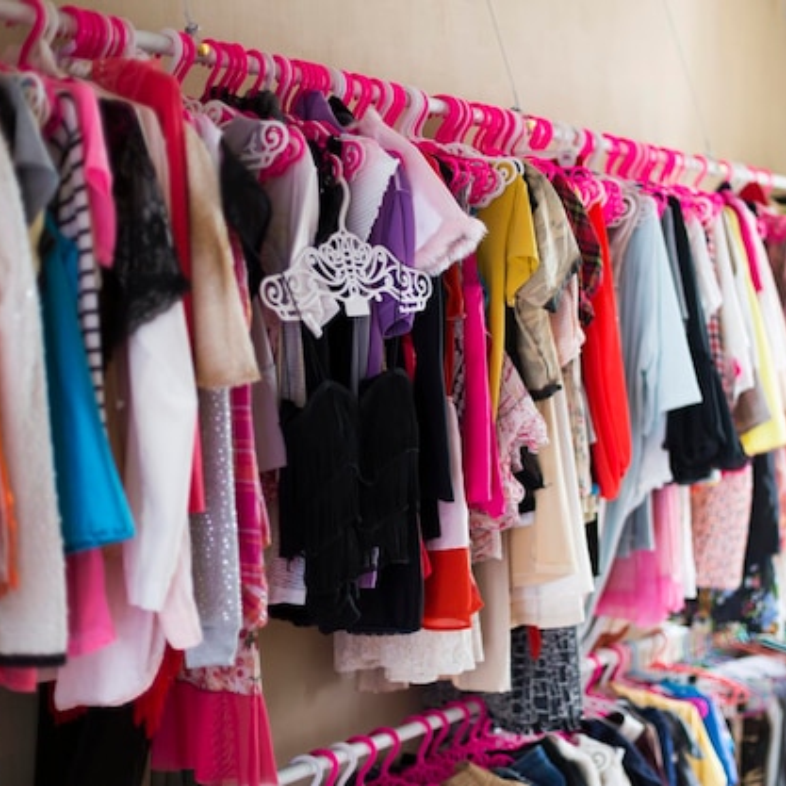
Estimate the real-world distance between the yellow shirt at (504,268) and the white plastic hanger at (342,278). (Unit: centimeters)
The distance is about 56.2 cm.
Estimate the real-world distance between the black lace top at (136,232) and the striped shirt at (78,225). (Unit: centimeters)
The distance is about 10.4 cm.
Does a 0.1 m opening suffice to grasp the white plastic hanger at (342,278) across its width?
no
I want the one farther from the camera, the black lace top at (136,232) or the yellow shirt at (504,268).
I think the yellow shirt.
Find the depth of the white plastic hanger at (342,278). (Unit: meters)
Depth: 3.708 m.
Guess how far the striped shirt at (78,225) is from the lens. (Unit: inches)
I'd estimate 128.1 in.
